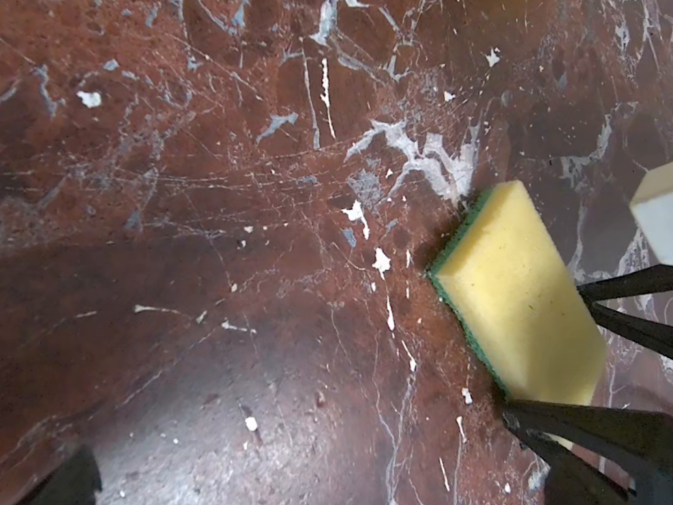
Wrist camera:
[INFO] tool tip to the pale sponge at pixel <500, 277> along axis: 121 millimetres
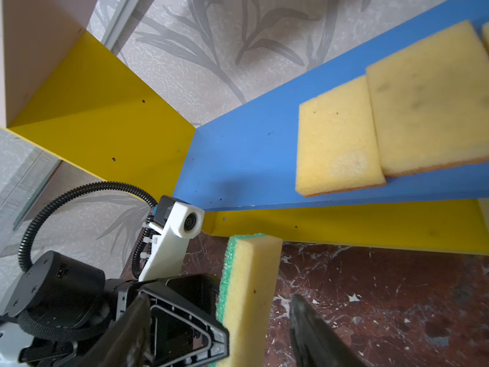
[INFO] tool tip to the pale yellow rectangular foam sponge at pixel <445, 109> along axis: 95 millimetres
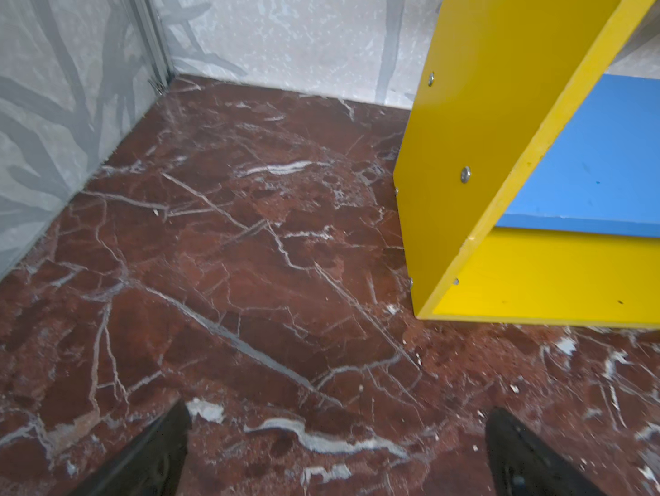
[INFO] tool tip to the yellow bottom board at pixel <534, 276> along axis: 218 millimetres
